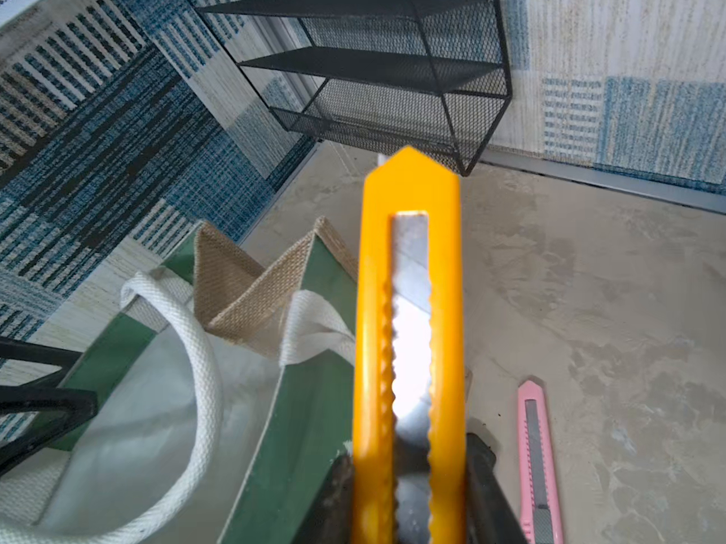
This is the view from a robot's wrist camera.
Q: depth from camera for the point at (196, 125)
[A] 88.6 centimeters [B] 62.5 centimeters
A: B
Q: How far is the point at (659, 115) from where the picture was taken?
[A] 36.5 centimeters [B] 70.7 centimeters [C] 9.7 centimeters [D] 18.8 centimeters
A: A
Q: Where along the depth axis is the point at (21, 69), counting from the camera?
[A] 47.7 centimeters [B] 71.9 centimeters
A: A
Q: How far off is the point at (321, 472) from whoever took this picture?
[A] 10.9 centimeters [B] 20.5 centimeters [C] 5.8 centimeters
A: B
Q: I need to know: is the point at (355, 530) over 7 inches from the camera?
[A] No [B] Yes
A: A
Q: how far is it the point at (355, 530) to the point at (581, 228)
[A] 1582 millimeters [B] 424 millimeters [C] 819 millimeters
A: B
